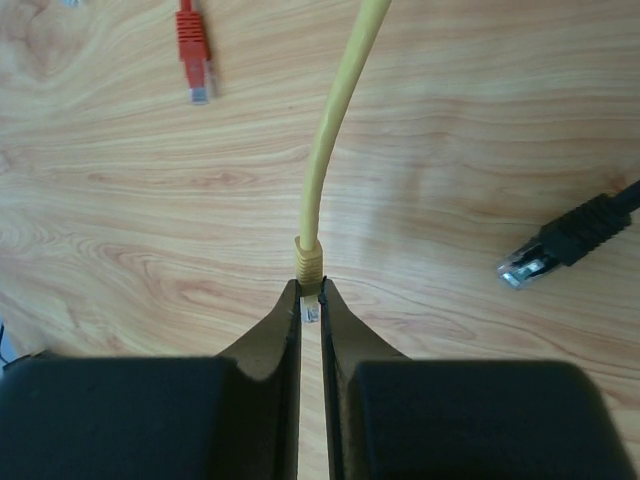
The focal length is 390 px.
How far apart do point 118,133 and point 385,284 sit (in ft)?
0.696

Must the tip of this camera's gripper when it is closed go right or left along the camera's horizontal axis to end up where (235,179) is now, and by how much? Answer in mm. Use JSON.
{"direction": "left", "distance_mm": 43}

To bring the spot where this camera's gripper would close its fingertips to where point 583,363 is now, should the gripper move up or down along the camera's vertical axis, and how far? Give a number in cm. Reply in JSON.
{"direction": "down", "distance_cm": 2.5}

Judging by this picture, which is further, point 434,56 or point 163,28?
point 163,28

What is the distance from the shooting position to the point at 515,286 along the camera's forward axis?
12.9 centimetres

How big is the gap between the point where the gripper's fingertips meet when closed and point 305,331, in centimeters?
7.6

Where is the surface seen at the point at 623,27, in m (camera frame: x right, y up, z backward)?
(0.085, 0.058, -0.106)

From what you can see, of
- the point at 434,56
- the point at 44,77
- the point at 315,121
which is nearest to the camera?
the point at 434,56

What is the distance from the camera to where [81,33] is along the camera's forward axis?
25.5cm

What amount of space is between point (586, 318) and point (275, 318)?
109mm

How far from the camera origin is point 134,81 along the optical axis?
9.37 inches

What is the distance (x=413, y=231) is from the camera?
162mm

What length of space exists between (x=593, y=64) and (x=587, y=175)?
3.3cm

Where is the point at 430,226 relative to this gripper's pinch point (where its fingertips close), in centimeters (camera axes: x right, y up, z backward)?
(4.7, 2.5, -0.7)

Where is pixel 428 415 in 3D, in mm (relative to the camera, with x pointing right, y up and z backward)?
(9, -15, -32)

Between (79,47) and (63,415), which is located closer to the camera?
(63,415)

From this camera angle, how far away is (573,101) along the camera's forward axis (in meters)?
0.117

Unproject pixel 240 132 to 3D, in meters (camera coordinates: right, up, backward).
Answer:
(-0.039, 0.055, -0.200)

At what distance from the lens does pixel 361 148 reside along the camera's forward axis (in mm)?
163

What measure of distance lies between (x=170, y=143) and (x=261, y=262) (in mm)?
94

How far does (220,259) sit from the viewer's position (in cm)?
24.4

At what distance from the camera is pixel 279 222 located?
20.4 centimetres

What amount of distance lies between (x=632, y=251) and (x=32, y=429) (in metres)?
0.152

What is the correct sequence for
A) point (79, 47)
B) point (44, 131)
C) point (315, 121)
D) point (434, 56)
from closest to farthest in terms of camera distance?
point (434, 56), point (315, 121), point (79, 47), point (44, 131)

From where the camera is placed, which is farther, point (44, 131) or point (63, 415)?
point (44, 131)

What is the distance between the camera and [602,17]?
107 mm
